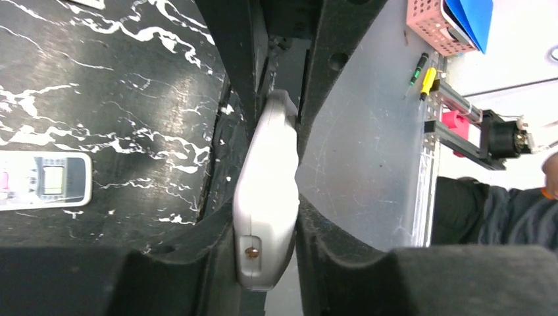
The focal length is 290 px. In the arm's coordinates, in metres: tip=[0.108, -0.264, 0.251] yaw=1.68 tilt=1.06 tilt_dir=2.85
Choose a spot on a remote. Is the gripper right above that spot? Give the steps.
Remote: pixel (266, 197)
Spot straight below the gripper: (269, 194)
Gap right in the picture ≈ -0.025 m
Gap up in the picture ≈ 0.002 m
Picture right, in the arm's axes = (cos(yaw), sin(yaw)) = (cos(1.68), sin(1.68)) = (-0.109, 0.994)
Picture up, in the arm's axes = (-sin(yaw), cos(yaw)) = (-0.994, -0.109)
Move = gap right × picture right + gap up × picture up = -0.025 × (-0.109, 0.994) + 0.002 × (-0.994, -0.109) = (0.001, -0.025) m
Goal = tip + move = (0.108, -0.264) + (0.001, -0.025) = (0.109, -0.289) m
Distance to move = √(0.001² + (-0.025)²) = 0.025 m
Lined up (within 0.02 m)? 0.025 ≥ 0.02, so no
